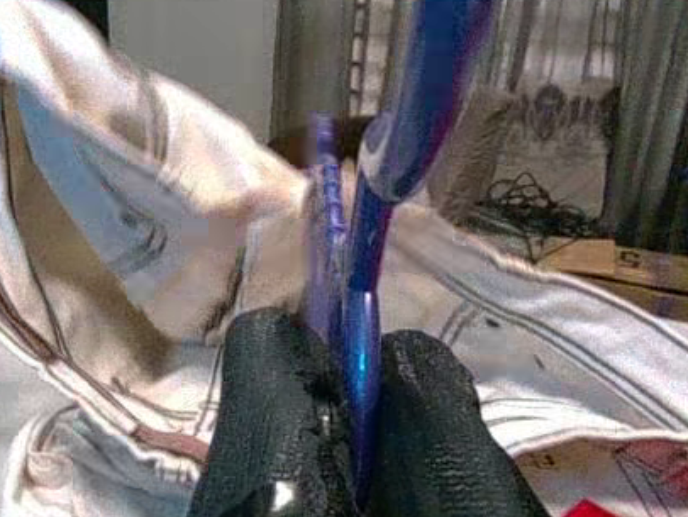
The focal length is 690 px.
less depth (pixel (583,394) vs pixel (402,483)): pixel (402,483)
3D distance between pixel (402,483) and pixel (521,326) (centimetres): 23
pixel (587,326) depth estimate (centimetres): 28
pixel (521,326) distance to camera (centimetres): 28
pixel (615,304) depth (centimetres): 28
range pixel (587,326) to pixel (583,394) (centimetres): 3
